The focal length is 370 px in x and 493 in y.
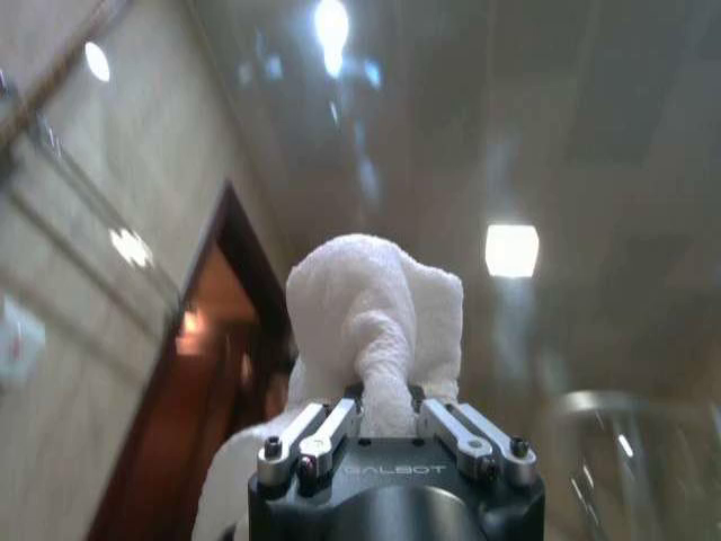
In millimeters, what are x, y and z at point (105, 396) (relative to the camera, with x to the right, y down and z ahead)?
(-676, 232, 927)

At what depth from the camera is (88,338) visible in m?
0.889

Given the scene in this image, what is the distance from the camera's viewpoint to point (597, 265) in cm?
159.9

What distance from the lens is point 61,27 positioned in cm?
85.4

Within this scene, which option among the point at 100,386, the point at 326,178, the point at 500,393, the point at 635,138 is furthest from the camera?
the point at 500,393

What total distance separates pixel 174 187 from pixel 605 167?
1.483 m

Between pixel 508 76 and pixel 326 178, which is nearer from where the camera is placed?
pixel 508 76

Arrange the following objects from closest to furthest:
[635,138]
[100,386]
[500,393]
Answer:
[100,386]
[635,138]
[500,393]

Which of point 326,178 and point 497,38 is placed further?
point 326,178

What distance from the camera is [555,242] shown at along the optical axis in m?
1.562

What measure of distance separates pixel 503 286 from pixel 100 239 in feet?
5.271

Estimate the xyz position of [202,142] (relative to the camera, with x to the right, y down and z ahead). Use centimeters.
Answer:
(-59.2, -35.7, 129.7)

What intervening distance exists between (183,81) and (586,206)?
151.0cm

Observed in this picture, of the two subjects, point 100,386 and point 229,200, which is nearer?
point 100,386

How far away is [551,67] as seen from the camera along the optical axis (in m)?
1.126

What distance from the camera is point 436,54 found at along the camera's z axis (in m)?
1.166

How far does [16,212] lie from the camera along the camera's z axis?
2.487 ft

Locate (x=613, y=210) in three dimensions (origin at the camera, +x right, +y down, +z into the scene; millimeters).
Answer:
(947, -190, 1409)

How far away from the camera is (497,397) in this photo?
2.466 m

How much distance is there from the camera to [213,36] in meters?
1.264

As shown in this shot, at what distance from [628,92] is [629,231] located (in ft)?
1.622

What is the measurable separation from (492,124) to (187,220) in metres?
1.080

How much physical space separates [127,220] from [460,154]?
1.108 m
